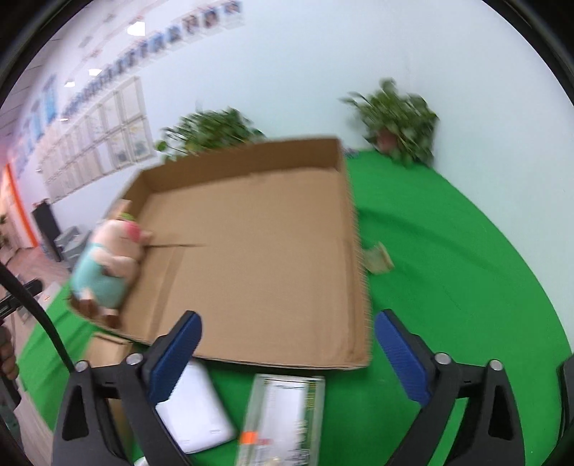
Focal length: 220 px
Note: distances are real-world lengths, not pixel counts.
**Question:** Find the distance between point [301, 110] and point [330, 220].
**Answer:** 967 mm

**Question:** Please tell me whether point [290, 273] or point [211, 340] is farther from the camera.
**Answer:** Point [290, 273]

**Question:** Along the viewing direction, how far away is point [330, 220]?
**Answer:** 324 mm

**Question:** Can you tell how far point [334, 395] is from the camera?
**Answer:** 198 mm

**Question:** Point [301, 110] — depth?
**Answer:** 1002 mm

